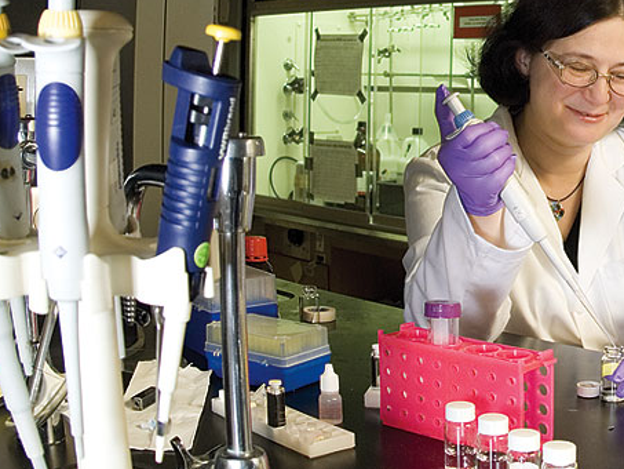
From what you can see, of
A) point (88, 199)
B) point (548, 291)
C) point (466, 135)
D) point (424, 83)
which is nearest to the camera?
point (88, 199)

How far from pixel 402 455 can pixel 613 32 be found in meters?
1.22

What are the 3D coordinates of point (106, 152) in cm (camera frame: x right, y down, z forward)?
(-14, -6, 69)

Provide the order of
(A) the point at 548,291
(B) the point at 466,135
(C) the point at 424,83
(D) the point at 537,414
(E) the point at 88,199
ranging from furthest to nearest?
1. (C) the point at 424,83
2. (A) the point at 548,291
3. (B) the point at 466,135
4. (D) the point at 537,414
5. (E) the point at 88,199

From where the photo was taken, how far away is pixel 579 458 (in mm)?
1147

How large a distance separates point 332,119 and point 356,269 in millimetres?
704

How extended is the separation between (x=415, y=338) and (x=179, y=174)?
653 millimetres

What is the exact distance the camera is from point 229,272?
30.9 inches

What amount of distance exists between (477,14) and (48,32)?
10.7 feet

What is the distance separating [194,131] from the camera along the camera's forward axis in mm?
658

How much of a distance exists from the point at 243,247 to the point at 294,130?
12.9 feet

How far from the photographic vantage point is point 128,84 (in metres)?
1.89

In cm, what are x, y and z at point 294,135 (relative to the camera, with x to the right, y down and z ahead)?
(-8, -46, 468)

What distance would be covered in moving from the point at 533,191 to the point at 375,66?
2200mm

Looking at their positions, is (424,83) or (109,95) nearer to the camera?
(109,95)

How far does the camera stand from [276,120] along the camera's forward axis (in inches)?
187

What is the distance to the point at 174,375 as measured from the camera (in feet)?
2.30

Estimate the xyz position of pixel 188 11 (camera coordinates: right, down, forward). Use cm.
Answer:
(-30, -53, 237)

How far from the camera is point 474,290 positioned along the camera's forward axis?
6.18ft

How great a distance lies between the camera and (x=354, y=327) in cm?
178

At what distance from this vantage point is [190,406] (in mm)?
1312

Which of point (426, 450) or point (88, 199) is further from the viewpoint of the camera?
point (426, 450)

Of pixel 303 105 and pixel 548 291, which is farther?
pixel 303 105
